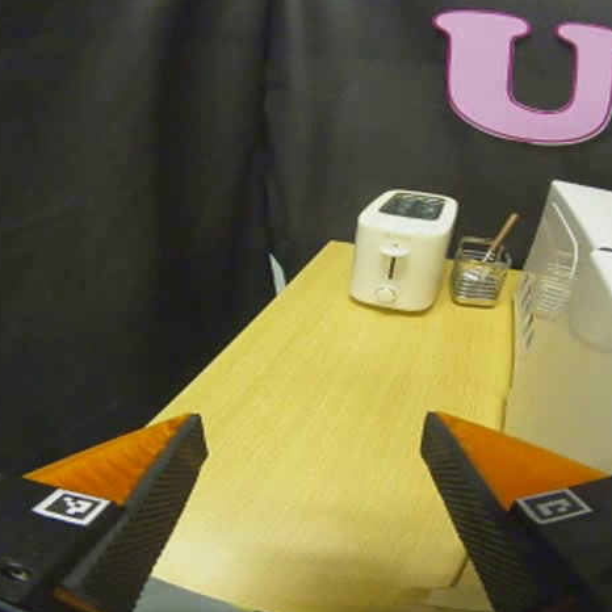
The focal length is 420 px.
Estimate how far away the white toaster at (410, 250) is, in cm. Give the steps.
Real size ~ 12.3 cm
Edges: (355, 240), (445, 257)
Size in pixels = sqrt((445 - 355)**2 + (257 - 240)**2) = 92 px
Distance = focal length * real size / size in pixels = 420 * 12.3 / 92 = 56.2 cm
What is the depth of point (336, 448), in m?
0.359
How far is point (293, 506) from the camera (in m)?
0.295
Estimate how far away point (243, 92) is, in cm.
65.4
